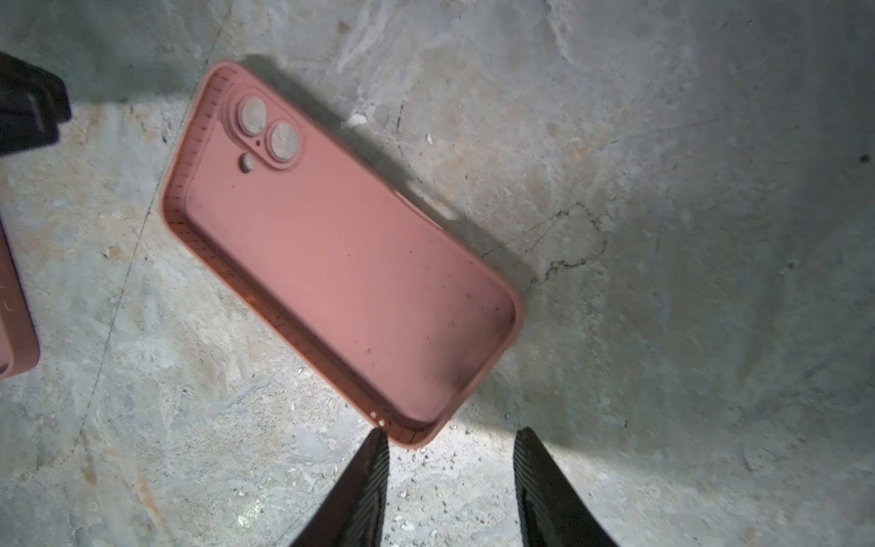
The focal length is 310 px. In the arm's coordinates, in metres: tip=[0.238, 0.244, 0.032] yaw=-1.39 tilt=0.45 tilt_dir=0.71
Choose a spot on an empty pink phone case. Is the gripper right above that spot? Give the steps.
Empty pink phone case: at (341, 246)
Spot straight below the gripper: (461, 402)
Error right in the picture ≈ -0.051 m
Error up in the picture ≈ 0.056 m
Picture right, in the arm's axes = (cos(yaw), sin(yaw)) = (cos(-1.39), sin(-1.39)) = (0.180, -0.984)
Picture up, in the arm's axes = (-sin(yaw), cos(yaw)) = (0.984, 0.180)
Move = error right * picture right + error up * picture up = -0.051 * (0.180, -0.984) + 0.056 * (0.984, 0.180) = (0.046, 0.060) m
New position = tip + move = (0.238, 0.244) + (0.046, 0.060) = (0.284, 0.304) m
Distance to move = sqrt(0.046^2 + 0.060^2) = 0.076 m
Lined up (within 0.02 m)? 0.076 >= 0.02, so no
